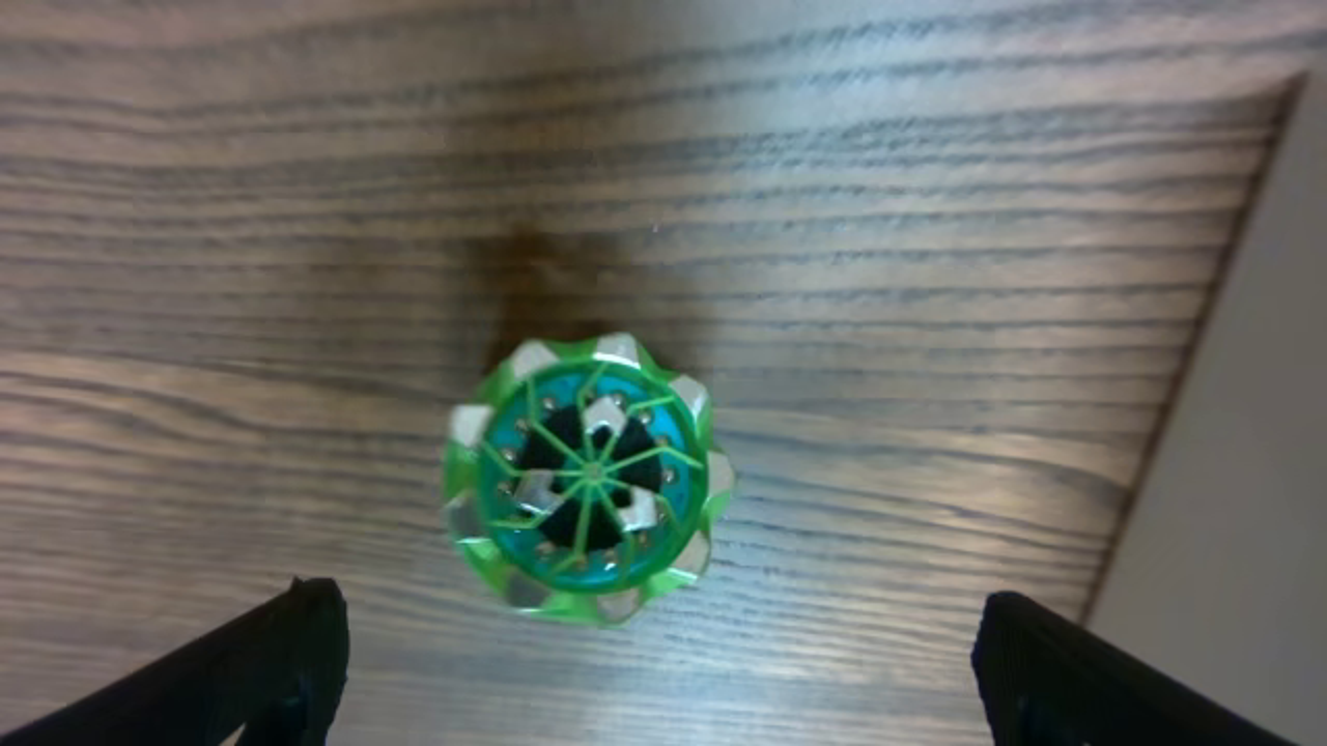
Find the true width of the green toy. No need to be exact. roughly 2 inches
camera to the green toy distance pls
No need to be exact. Close to 5 inches.
